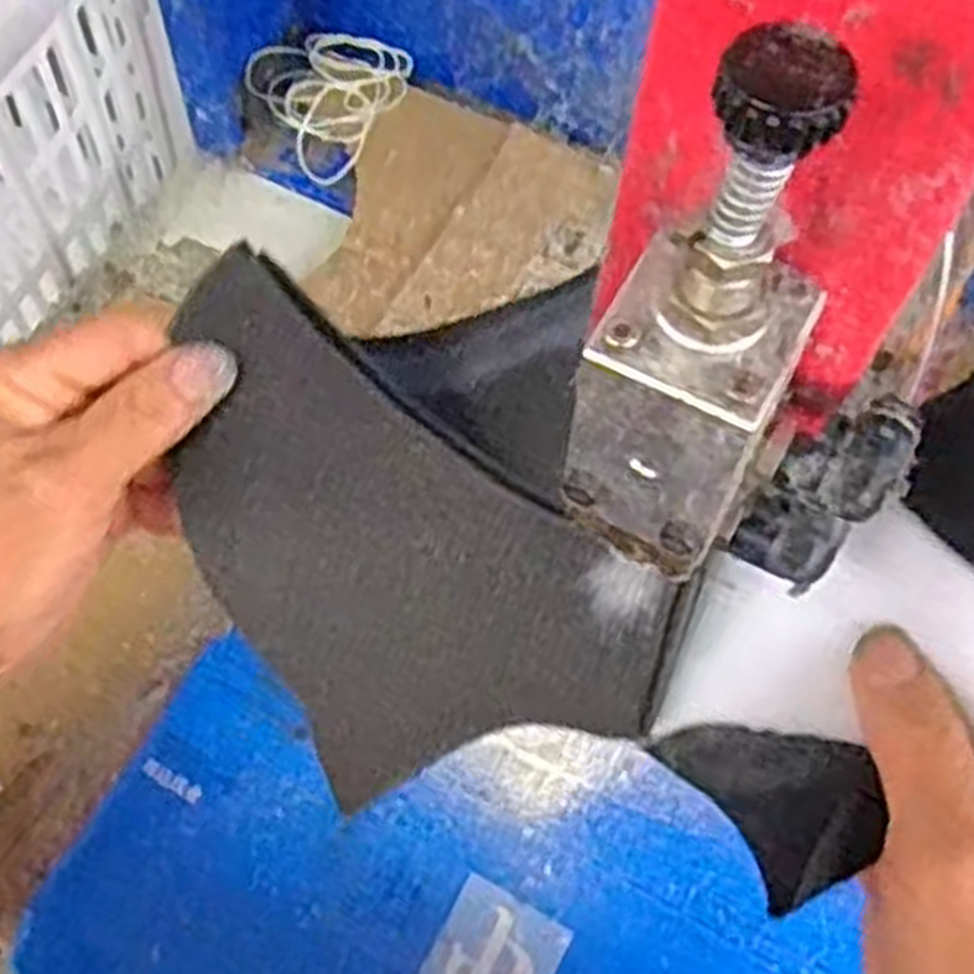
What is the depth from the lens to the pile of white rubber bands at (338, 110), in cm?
66.2
